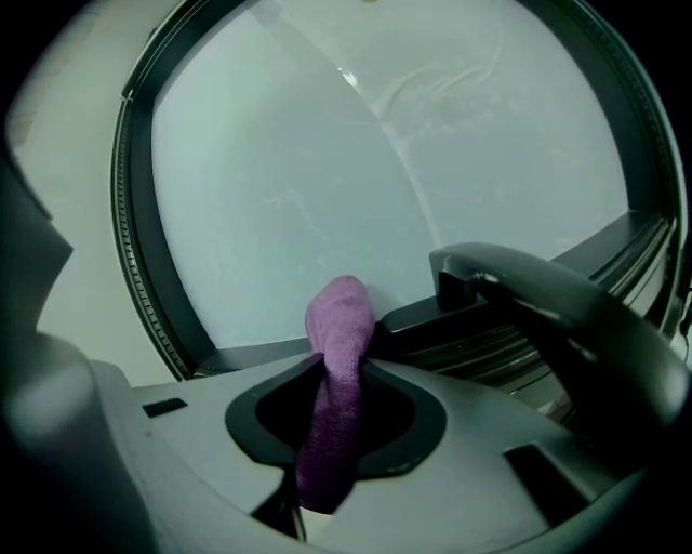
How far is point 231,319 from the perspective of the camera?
0.22 meters

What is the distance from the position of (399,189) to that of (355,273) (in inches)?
3.25

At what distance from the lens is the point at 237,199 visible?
15.3cm

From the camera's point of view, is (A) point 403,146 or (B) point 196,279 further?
(B) point 196,279

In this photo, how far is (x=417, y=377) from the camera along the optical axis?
7.1 centimetres

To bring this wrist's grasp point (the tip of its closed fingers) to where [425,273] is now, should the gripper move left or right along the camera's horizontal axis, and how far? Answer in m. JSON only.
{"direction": "right", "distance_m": 0.078}

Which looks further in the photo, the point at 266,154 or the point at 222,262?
the point at 222,262

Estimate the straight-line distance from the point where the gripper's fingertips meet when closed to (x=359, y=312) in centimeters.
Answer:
3.2

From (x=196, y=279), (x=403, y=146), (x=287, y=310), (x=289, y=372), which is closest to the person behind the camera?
(x=289, y=372)

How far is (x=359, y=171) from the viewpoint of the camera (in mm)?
122

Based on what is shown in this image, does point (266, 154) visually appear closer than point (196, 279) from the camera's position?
Yes

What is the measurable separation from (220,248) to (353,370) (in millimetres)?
213

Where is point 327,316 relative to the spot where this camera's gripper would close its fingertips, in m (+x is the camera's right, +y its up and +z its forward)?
(-0.007, 0.023, 0.011)

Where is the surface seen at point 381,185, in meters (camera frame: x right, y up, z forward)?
(0.028, 0.074, 0.123)

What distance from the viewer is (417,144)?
10.5 cm

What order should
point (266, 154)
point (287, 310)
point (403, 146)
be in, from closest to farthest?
point (403, 146) → point (266, 154) → point (287, 310)

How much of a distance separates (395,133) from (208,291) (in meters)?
0.32

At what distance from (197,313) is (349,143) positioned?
1.193 ft

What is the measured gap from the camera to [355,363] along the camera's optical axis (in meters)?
0.10

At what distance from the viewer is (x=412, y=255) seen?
0.14 m

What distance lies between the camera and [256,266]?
17.5 cm

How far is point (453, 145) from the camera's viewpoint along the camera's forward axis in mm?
98

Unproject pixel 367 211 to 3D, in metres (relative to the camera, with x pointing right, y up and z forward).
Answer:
(0.017, 0.054, 0.132)

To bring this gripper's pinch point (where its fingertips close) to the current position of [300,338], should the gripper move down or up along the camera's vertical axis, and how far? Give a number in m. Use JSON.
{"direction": "down", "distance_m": 0.027}

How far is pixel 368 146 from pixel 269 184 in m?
0.10

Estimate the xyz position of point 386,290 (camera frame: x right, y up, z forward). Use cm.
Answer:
(3.8, -1.4, 15.2)

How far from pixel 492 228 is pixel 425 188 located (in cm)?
7.0
